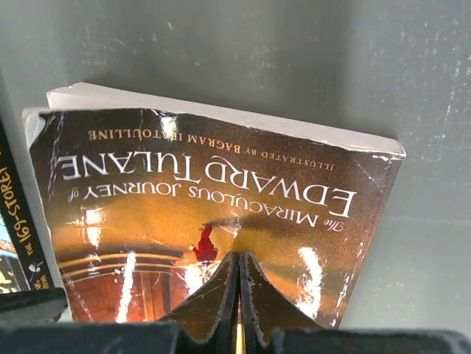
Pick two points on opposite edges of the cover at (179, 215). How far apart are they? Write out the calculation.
Physical size ≈ 13.0 cm
Edges: (45, 213), (378, 220)
Size in pixels = √((378 - 45)² + (220 - 213)²) = 333 px
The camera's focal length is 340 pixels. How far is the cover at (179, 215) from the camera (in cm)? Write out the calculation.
Depth = focal length · physical size / size in pixels = 340 · 13.0 / 333 = 13.3 cm
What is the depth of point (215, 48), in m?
0.119
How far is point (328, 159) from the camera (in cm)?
11.4
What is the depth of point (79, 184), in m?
0.133
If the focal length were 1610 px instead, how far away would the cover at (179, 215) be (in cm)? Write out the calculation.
Depth = focal length · physical size / size in pixels = 1610 · 13.0 / 333 = 62.9 cm
